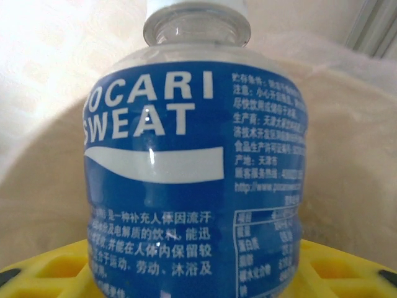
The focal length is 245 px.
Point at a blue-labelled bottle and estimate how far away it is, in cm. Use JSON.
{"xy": [191, 167], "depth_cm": 5.2}
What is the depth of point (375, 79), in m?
0.156
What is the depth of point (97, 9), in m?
0.217
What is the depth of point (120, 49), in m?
0.252
